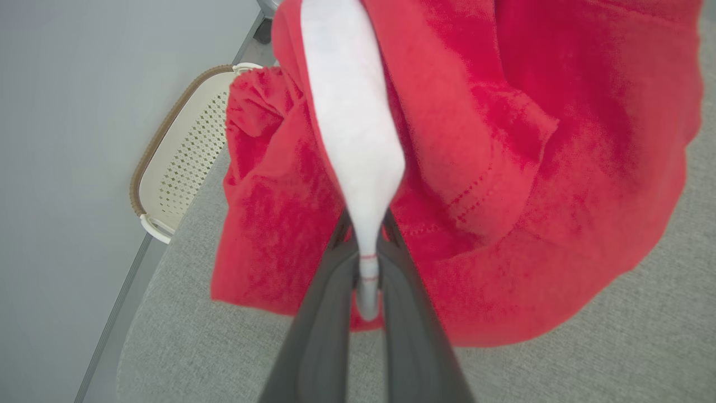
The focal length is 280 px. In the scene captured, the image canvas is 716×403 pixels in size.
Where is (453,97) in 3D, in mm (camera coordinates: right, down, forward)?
(29, -29, 82)

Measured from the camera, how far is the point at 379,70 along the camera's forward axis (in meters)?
0.09

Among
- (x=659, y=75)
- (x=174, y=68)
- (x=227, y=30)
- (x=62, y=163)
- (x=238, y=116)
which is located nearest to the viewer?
(x=659, y=75)

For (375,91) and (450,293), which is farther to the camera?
(450,293)

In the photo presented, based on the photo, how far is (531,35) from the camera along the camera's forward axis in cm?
9.0

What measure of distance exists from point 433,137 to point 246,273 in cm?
6.7

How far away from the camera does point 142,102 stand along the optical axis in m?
0.43

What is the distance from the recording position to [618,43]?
0.08 m

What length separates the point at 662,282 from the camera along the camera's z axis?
0.14 metres

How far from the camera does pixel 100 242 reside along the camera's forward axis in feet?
1.42

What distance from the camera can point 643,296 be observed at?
0.462ft

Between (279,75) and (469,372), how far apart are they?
0.580ft

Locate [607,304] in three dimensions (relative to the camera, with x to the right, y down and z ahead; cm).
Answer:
(13.6, 6.1, 14.3)

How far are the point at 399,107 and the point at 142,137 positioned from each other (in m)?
0.53

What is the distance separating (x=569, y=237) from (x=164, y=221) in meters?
0.53

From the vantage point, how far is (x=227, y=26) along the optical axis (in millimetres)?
545

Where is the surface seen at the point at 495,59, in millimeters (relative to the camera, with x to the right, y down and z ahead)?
(45, -44, 88)

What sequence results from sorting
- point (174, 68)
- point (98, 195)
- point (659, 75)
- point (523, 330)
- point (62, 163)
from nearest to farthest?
1. point (659, 75)
2. point (523, 330)
3. point (62, 163)
4. point (98, 195)
5. point (174, 68)

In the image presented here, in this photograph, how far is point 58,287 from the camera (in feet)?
1.28

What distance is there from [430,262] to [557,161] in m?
0.06

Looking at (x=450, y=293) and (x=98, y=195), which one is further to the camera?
(x=98, y=195)

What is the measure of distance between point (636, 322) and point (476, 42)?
17.0 cm

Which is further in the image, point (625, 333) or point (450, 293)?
point (625, 333)
